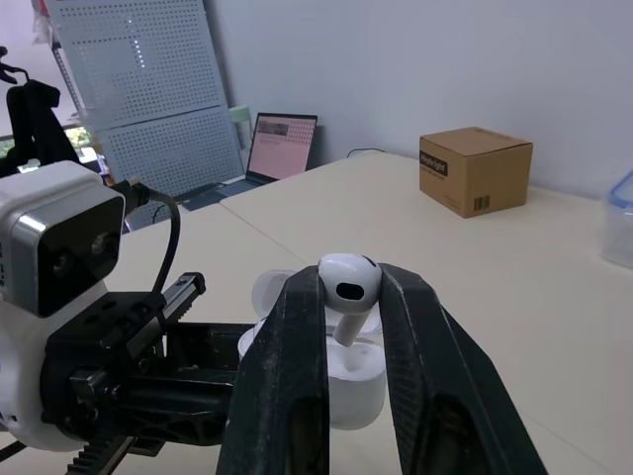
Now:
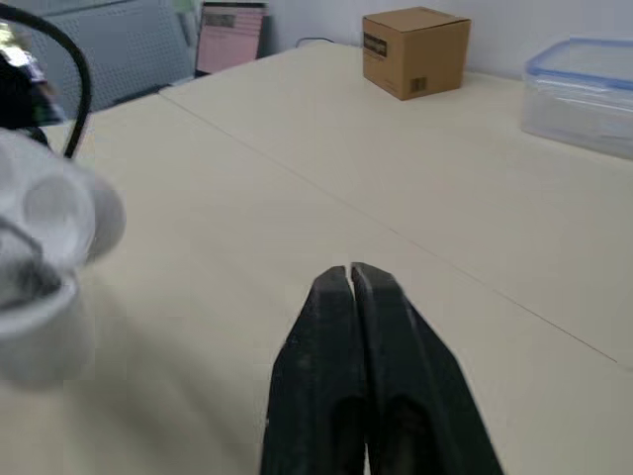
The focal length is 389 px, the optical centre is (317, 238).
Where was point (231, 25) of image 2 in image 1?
[284, 133]
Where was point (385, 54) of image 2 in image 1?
[445, 174]
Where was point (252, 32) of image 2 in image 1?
[304, 140]
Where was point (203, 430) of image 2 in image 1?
out of view
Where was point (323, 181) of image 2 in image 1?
hidden
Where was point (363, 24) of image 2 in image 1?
[420, 143]
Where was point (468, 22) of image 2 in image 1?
[530, 145]
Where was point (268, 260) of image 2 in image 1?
hidden
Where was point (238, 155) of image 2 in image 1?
hidden
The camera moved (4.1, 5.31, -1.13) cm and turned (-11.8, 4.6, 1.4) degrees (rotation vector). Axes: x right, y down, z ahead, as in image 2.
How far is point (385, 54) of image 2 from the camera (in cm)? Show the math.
In image 1: (445, 174)
Lens distortion: small
Without the rotation = (445, 174) rotated by (11.8, -4.6, -1.4) degrees = (415, 87)
Parallax in y = 87 - 54 = 33 px
Pixels from centre = 87 - 238 = -151 px
Depth = (focal length · move down - pixels from centre · move ahead) / parallax = (389 · 5.31 - (-151) · (-1.13)) / 33 = (2065.59 - 170.63) / 33 = 1894.96 / 33 = 57.4 cm
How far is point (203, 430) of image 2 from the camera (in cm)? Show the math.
In image 1: out of view, so can't triangulate
Estimated depth ≈ 21.4 cm
